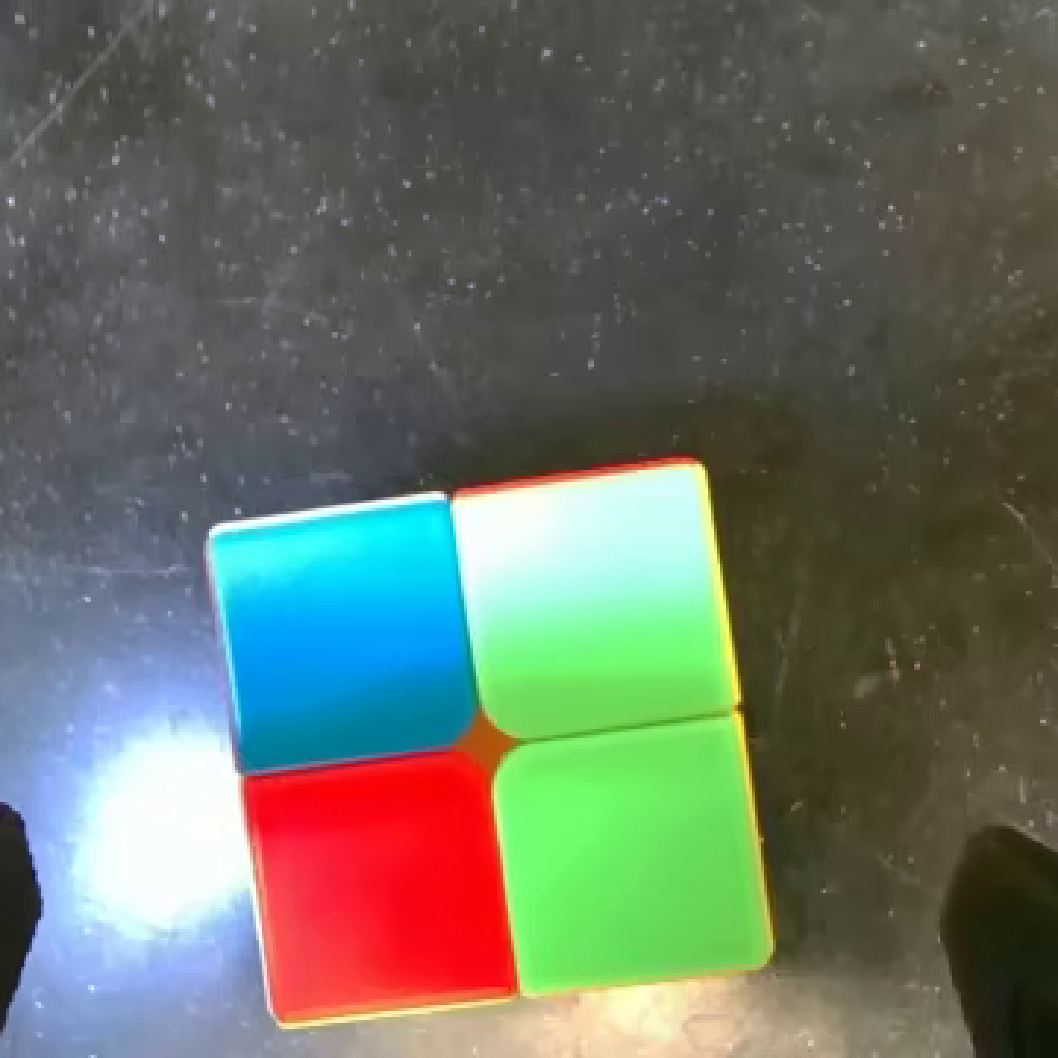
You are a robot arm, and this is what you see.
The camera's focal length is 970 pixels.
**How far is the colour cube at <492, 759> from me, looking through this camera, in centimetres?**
Roughly 9.1 centimetres

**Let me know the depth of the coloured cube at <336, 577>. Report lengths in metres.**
Roughly 0.092 metres

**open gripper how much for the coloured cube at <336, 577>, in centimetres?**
Roughly 2.3 centimetres

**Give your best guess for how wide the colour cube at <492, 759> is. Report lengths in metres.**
Roughly 0.047 metres

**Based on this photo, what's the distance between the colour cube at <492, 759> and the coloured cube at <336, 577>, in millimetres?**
Roughly 23 millimetres

